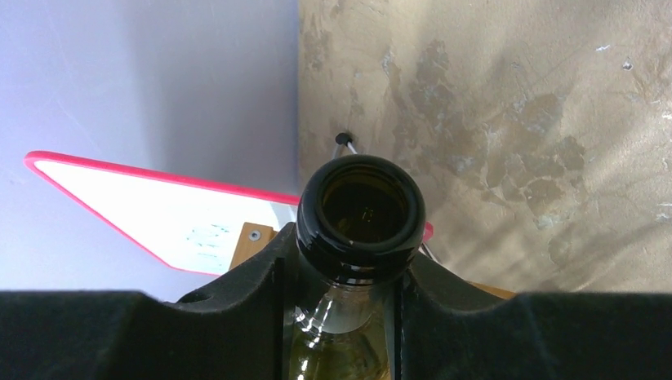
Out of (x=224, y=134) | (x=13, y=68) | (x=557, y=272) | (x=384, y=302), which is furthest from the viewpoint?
(x=224, y=134)

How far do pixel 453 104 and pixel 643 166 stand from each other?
0.116 metres

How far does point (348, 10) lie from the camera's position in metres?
0.302

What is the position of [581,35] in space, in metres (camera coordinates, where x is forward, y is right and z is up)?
(0.162, 0.115, 0.072)

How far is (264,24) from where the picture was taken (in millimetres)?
370

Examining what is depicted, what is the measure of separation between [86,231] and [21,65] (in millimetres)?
234

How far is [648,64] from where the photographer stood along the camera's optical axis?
146 mm

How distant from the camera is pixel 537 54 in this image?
7.22 inches

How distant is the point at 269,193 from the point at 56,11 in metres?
0.212

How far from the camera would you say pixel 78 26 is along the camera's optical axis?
28.2cm

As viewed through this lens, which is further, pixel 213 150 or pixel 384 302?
pixel 213 150

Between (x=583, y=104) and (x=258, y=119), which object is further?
(x=258, y=119)

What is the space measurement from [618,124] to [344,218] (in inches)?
5.88

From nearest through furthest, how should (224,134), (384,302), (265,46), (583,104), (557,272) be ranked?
(384,302), (583,104), (557,272), (265,46), (224,134)

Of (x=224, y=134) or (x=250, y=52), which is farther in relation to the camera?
(x=224, y=134)

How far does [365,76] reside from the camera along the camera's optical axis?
321 millimetres

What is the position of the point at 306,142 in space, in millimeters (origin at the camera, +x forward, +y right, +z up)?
(510, -42, 68)

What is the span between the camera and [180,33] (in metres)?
0.328

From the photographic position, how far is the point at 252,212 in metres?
0.281

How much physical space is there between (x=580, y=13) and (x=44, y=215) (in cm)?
50.5

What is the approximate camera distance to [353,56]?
323 mm

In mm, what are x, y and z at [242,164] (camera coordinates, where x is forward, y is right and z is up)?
(510, -134, 37)

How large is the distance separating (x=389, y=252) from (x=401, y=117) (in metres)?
0.235
